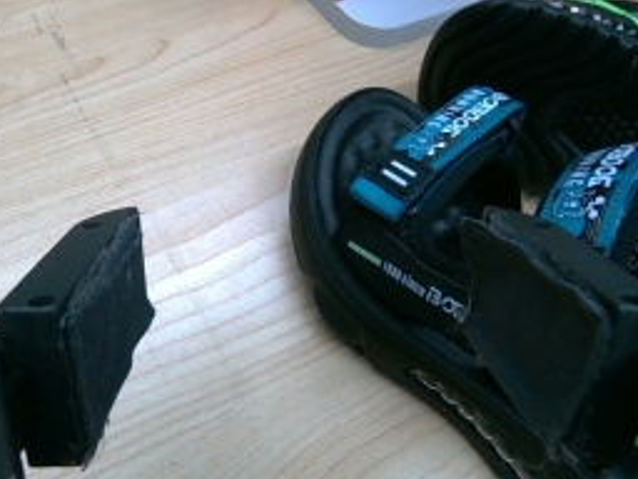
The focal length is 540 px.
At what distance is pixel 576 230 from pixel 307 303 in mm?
97

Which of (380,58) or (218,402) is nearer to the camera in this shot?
(218,402)

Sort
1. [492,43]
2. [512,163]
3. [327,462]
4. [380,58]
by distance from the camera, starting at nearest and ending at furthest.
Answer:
[327,462], [512,163], [492,43], [380,58]

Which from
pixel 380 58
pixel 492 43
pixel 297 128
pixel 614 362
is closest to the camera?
pixel 614 362

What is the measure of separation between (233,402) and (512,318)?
0.371 ft

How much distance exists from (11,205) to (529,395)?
199 mm

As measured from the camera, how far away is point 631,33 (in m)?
0.204

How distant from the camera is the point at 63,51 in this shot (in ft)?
0.844

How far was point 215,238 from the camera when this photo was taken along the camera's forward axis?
0.214m

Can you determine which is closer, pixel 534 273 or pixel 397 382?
pixel 534 273

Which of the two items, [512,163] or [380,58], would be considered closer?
[512,163]

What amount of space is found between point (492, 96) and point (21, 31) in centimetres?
22.5

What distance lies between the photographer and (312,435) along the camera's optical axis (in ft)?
0.586

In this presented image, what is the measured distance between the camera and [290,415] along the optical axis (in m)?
0.181

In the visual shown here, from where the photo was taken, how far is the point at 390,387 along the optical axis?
0.632 ft

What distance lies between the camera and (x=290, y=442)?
0.176 m

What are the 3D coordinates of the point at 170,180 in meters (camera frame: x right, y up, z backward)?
(-0.063, 0.025, -0.226)

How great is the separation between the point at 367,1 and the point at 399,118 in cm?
11.5

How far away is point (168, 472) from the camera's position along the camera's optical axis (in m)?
0.164

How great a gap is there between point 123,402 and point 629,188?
0.162m

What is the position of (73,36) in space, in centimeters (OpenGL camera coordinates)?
(-12.3, 10.2, -26.4)

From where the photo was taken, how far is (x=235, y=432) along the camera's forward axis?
17.4 cm

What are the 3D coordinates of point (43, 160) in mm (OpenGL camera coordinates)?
(-116, 33, -220)
